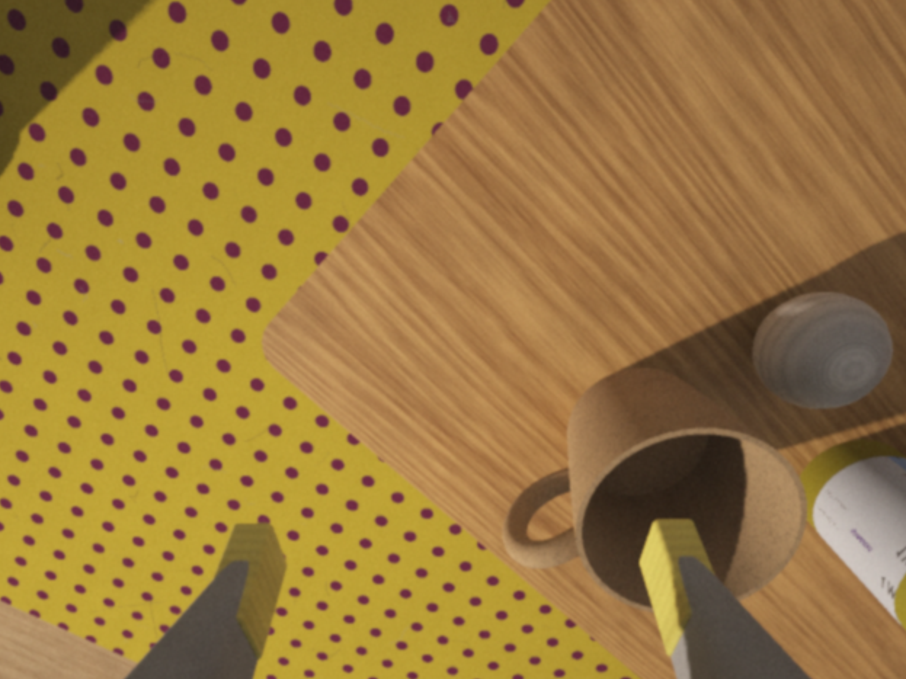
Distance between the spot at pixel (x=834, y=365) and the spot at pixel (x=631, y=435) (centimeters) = 7.5 cm
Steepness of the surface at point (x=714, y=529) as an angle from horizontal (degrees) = 85 degrees
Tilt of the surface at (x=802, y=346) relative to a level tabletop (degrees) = 49 degrees
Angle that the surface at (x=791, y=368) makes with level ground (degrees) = 50 degrees
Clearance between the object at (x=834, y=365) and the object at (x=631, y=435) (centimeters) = 1.8 cm
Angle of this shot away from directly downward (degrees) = 18 degrees
